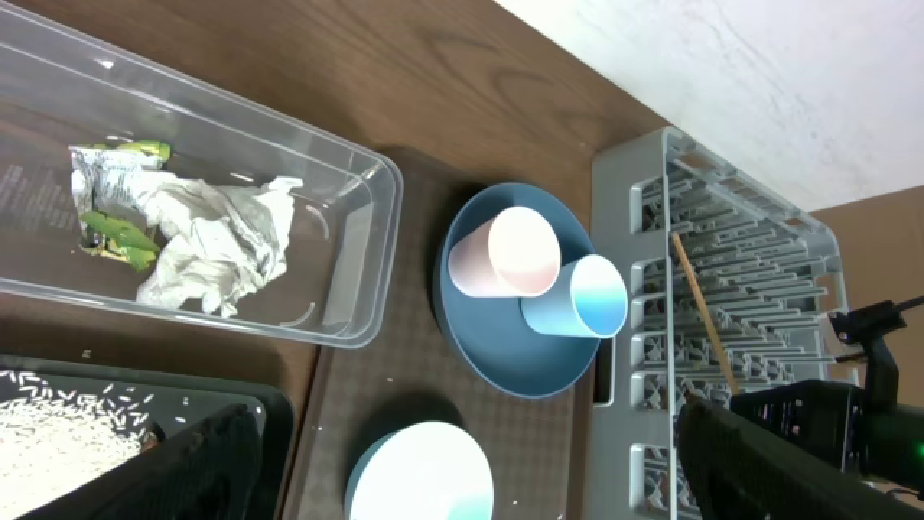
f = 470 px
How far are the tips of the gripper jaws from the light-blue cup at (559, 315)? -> 347 millimeters.
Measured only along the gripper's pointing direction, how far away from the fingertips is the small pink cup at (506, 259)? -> 275 millimeters.
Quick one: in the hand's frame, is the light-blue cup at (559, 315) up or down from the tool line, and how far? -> Down: 162 millimeters.
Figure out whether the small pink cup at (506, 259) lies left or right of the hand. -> Right.
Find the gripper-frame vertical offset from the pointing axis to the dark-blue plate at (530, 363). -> Down: 226 millimeters.
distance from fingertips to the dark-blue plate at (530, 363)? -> 386 millimeters.
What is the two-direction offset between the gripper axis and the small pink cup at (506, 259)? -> Right: 34 millimeters; down: 96 millimeters.
